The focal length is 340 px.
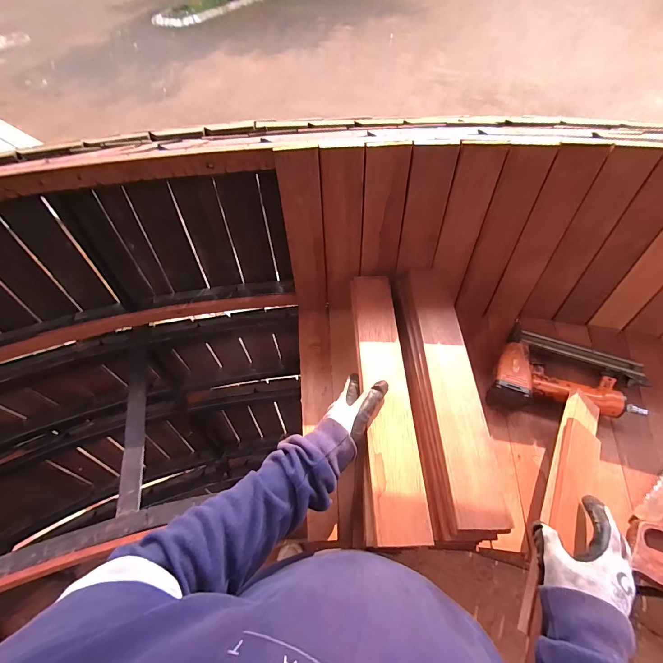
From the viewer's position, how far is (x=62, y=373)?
0.738m

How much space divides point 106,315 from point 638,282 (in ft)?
3.272

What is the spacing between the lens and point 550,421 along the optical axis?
0.548 metres

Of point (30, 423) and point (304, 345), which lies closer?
point (304, 345)

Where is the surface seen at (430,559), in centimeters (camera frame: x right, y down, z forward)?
(33.6, 77.5, 114.0)

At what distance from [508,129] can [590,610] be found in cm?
59.8

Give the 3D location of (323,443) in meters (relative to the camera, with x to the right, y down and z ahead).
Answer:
(-0.010, 0.139, 0.417)

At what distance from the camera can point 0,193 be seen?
1.567ft

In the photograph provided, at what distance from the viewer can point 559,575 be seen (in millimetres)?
345

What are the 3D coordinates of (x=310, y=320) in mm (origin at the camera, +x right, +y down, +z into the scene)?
(-42, -23, 695)

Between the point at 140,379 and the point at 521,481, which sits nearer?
the point at 521,481

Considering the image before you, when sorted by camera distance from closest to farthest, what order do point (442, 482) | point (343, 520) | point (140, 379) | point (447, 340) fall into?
1. point (442, 482)
2. point (343, 520)
3. point (447, 340)
4. point (140, 379)

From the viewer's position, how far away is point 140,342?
0.687 meters

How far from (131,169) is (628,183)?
2.326ft

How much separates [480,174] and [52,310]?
839mm

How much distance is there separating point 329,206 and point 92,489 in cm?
109.6

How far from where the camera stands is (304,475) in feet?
1.288

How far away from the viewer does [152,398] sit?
85.2cm

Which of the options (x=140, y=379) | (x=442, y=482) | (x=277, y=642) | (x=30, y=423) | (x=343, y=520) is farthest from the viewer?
(x=30, y=423)

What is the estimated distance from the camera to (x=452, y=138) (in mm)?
487

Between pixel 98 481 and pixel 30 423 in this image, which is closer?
pixel 30 423

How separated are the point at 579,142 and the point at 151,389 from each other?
975 millimetres

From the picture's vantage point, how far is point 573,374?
604 mm
